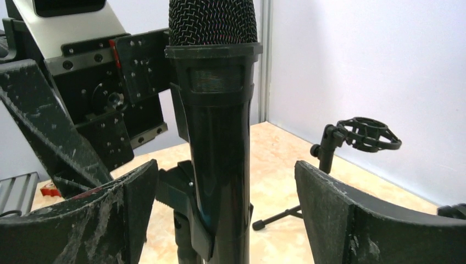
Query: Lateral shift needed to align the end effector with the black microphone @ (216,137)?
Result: 0.5cm to the left
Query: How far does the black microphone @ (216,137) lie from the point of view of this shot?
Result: 12.7cm
